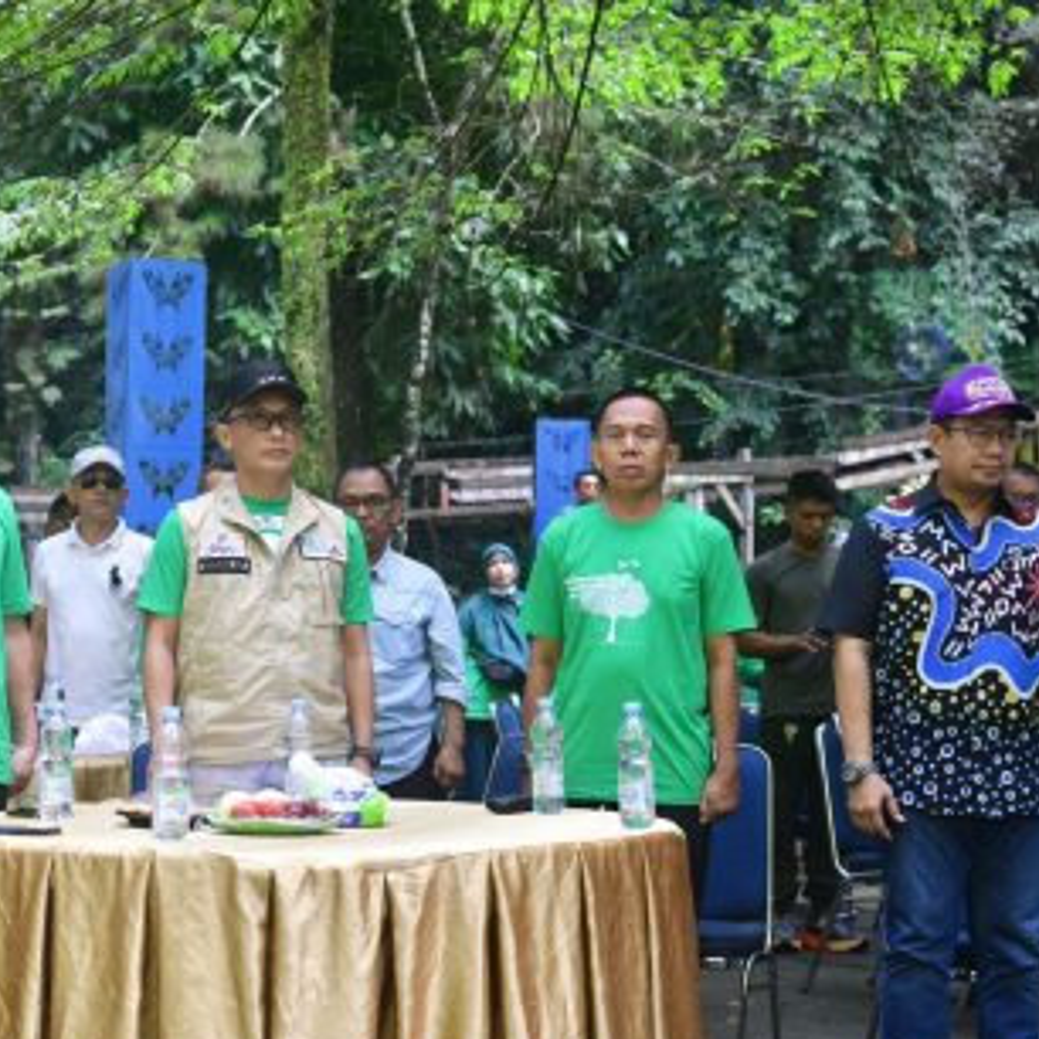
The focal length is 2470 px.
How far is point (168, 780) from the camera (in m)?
5.54
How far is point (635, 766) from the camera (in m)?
6.00
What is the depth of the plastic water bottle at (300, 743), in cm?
642.6
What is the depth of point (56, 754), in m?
5.88
